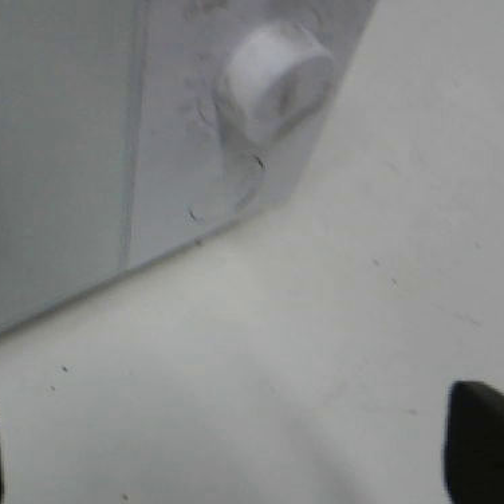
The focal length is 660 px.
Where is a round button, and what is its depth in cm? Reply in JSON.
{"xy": [275, 79], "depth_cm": 21.1}
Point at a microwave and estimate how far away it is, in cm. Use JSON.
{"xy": [4, 154], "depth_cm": 18.6}
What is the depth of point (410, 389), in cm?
29.0
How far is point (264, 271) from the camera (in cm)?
31.1
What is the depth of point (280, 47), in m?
0.212
